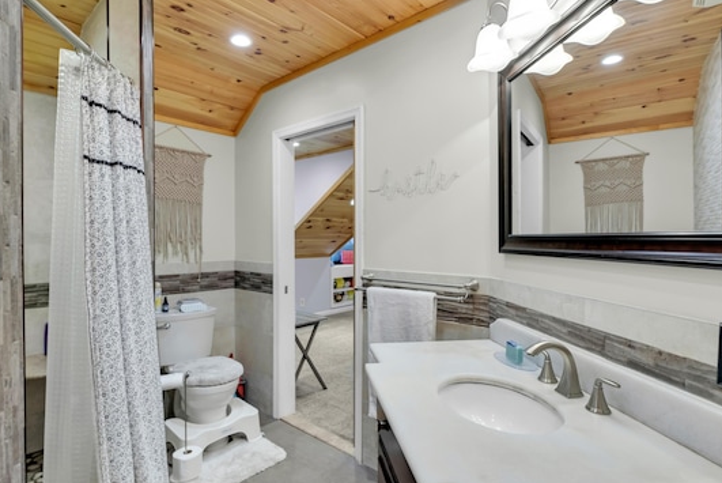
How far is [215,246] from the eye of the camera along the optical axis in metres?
2.83

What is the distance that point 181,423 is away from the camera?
2.06 meters

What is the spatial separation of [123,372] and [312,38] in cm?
189

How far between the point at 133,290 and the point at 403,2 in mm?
1761

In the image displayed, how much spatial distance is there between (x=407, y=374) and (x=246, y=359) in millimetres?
2034

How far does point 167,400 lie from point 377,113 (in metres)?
2.26

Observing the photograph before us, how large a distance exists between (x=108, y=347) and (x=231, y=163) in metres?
1.93

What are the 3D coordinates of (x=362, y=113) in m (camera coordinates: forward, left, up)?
(2.02, -0.01, 0.73)

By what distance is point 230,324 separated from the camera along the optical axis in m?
2.89

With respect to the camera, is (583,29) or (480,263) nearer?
(583,29)

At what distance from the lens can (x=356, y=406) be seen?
2.06 meters

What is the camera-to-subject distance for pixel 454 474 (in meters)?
0.66

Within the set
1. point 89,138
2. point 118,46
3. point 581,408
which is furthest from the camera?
point 118,46

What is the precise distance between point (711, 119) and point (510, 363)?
847 mm

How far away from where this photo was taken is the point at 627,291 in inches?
36.0

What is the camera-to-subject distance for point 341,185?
392 cm

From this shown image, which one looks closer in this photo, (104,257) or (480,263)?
(104,257)

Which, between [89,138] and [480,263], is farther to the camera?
[480,263]

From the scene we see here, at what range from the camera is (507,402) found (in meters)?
1.08

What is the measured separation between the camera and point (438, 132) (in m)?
1.72

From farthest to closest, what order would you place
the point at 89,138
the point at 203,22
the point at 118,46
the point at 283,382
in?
the point at 283,382 → the point at 203,22 → the point at 118,46 → the point at 89,138

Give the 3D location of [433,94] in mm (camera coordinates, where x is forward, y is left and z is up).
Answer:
(1739, -356, 725)

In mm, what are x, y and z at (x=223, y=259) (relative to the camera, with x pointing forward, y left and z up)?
(2865, 1103, -139)
